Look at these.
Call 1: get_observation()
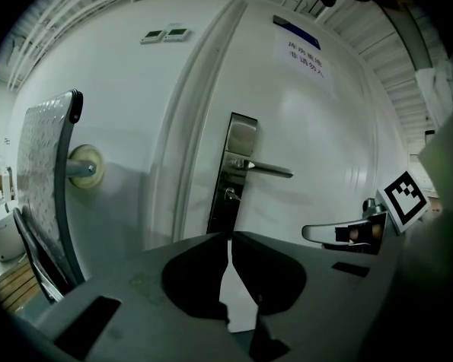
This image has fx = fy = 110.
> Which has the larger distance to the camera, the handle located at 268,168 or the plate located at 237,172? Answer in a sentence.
I think the plate.
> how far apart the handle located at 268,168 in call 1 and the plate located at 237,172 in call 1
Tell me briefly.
roughly 7.3 cm
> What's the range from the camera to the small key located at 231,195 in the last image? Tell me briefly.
Looks like 27.3 cm.
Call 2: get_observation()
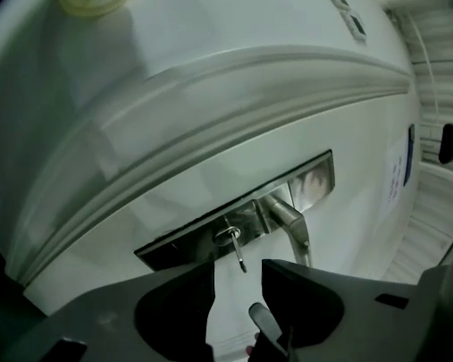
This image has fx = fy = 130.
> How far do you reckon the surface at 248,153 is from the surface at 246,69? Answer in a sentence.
They're about 10.7 cm apart.
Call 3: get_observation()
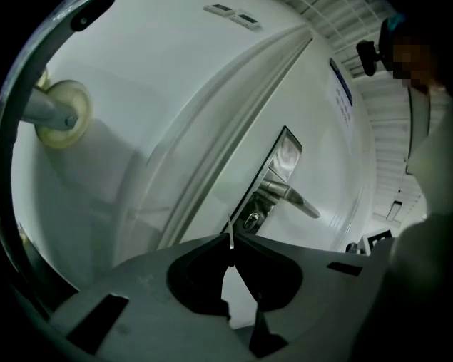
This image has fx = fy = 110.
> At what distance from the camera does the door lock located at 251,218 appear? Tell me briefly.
Roughly 19.1 cm.
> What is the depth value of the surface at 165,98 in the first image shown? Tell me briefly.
Around 24.8 cm.
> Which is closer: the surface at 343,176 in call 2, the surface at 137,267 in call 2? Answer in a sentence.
I'd say the surface at 137,267 in call 2.
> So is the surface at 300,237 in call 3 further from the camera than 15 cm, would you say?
Yep
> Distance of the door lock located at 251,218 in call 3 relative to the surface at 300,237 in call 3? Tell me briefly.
Estimated: 23.4 cm.
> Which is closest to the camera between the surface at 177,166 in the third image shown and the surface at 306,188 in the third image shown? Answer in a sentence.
The surface at 177,166 in the third image shown is closest.
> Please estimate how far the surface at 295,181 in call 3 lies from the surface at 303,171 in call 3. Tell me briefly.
Around 3.8 cm.
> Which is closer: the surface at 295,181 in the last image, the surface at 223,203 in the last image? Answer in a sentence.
The surface at 223,203 in the last image sits closer.
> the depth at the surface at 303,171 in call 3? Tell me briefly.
Approximately 22.9 cm.
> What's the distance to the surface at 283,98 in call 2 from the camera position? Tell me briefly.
16.0 cm from the camera.
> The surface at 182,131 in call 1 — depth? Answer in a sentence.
The surface at 182,131 in call 1 sits about 26.1 cm away.
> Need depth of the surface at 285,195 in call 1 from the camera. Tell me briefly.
Around 30.8 cm.
